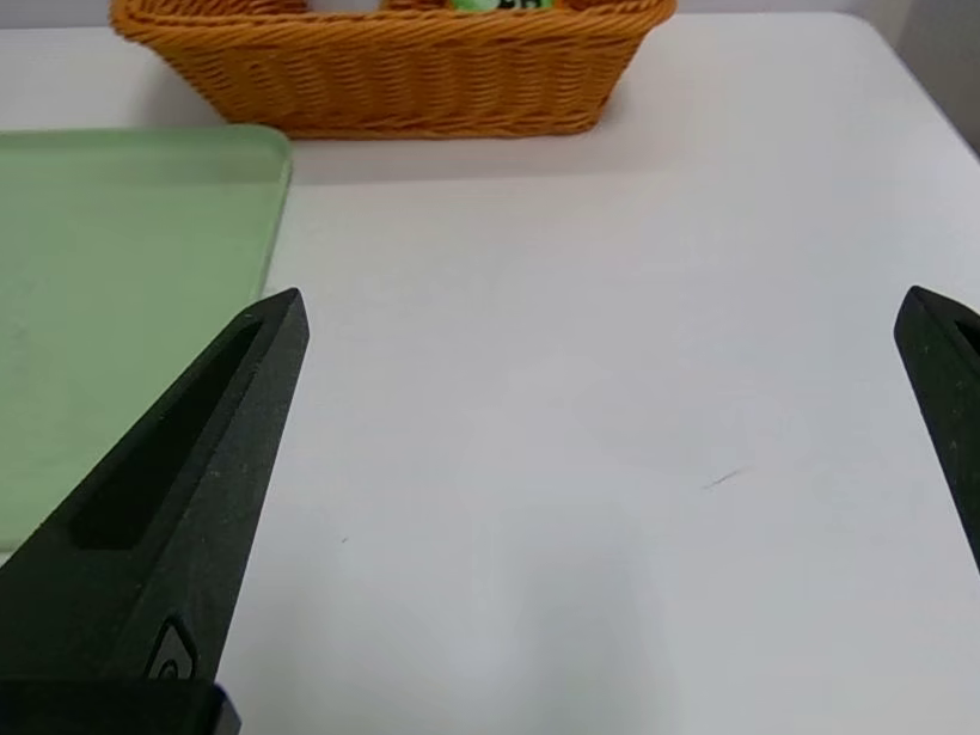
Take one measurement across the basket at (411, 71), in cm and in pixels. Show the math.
Real size: about 26.3 cm
Edge pixels: (112, 25), (656, 25)
Apparent size = 656 - 112 = 544 px
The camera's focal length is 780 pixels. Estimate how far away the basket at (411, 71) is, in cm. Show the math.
Distance from the camera = focal length * real size / apparent size = 780 * 26.3 / 544 = 37.7 cm
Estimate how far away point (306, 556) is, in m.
0.280
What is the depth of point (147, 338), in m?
0.349
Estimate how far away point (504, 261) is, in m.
0.391
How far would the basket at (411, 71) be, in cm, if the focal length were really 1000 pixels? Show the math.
Distance from the camera = focal length * real size / apparent size = 1000 * 26.3 / 544 = 48.3 cm
